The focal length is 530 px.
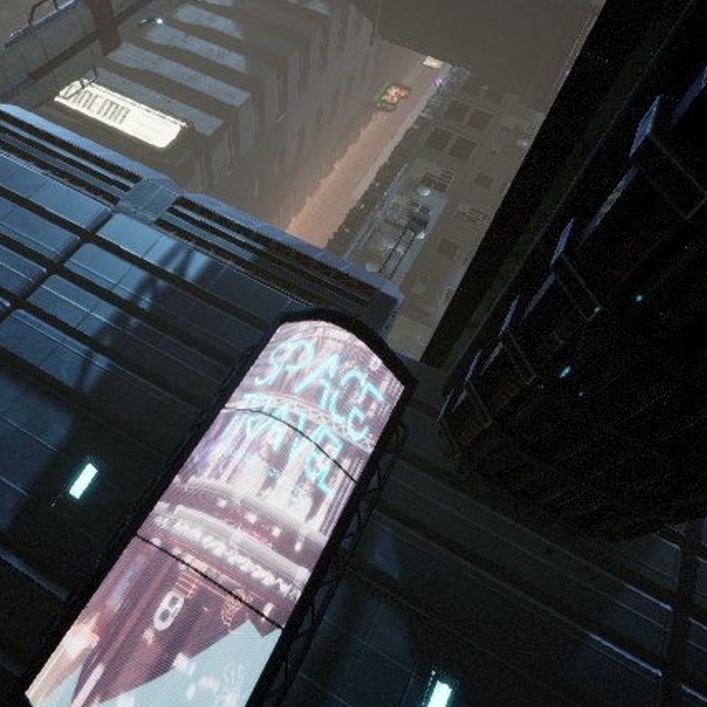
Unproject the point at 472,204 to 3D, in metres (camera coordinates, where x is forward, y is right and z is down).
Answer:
(29.93, 6.60, -8.46)

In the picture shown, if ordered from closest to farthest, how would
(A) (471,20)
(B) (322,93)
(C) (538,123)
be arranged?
(A) (471,20)
(C) (538,123)
(B) (322,93)

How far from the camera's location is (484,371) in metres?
7.19

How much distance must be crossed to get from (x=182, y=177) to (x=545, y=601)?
26843 millimetres

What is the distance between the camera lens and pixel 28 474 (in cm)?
813

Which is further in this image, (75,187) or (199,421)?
(75,187)

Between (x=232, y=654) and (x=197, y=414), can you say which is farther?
(x=197, y=414)

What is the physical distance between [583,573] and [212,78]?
32.5 meters

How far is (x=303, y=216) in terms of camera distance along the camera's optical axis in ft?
206

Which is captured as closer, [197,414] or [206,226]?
[197,414]

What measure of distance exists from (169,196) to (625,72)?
943 centimetres

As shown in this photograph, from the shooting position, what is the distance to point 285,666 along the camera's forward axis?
719cm

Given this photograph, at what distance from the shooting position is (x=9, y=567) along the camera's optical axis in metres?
7.32

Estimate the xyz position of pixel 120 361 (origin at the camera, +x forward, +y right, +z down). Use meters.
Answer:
(9.18, -4.19, 0.13)

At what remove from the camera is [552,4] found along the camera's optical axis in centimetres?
2736

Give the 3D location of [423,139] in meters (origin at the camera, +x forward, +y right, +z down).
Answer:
(29.64, 3.85, -12.14)

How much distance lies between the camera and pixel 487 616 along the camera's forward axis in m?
8.01

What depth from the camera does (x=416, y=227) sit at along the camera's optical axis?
15556 mm

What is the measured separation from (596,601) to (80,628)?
7.36 metres

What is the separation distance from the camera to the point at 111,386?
8780 millimetres

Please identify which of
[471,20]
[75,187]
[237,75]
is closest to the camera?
[75,187]

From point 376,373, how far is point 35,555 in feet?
20.1

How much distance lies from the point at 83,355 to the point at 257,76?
2836 cm
